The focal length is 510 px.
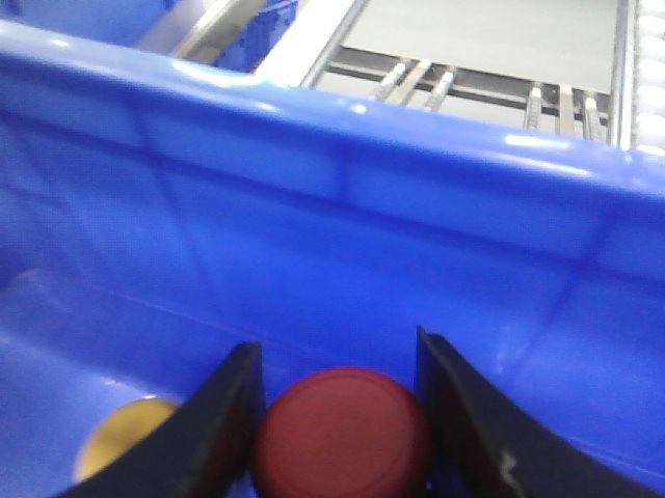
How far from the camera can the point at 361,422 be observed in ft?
0.309

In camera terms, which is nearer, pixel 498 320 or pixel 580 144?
pixel 580 144

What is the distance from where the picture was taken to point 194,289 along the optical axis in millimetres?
246

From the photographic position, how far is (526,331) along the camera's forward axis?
0.582 feet

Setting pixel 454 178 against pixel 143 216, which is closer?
pixel 454 178

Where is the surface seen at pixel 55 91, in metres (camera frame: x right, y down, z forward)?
(-0.089, -0.047, 0.168)

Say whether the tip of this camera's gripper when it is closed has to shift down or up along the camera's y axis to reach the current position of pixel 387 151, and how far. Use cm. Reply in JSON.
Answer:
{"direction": "up", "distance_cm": 5.5}

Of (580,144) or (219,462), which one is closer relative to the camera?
(219,462)

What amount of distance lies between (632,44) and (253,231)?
45.1 cm

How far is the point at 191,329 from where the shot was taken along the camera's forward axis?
272mm

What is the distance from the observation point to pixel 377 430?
0.305 feet

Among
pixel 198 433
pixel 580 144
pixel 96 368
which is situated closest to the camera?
pixel 198 433

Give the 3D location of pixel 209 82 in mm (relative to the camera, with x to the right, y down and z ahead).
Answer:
(-35, -45, 148)

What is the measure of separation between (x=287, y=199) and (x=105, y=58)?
0.070 m

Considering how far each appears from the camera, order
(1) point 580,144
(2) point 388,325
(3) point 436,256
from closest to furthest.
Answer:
(1) point 580,144 → (3) point 436,256 → (2) point 388,325

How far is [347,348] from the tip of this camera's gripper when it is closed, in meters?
0.120

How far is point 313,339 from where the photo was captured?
0.793ft

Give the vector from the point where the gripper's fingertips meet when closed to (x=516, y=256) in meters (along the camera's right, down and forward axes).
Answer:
(0.052, -0.026, 0.034)

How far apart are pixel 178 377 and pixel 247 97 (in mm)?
166

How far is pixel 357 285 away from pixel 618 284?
85 millimetres

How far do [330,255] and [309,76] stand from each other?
0.994 feet

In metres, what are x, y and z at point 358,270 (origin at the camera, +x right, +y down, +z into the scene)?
(0.011, 0.012, 0.184)

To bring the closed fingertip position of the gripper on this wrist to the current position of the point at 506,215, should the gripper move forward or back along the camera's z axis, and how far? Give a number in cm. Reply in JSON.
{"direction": "forward", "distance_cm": 2.3}

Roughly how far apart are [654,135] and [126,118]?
0.378 metres

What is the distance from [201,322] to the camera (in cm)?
27.3

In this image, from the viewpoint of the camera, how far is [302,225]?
6.91 inches

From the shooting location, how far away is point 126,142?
174 mm
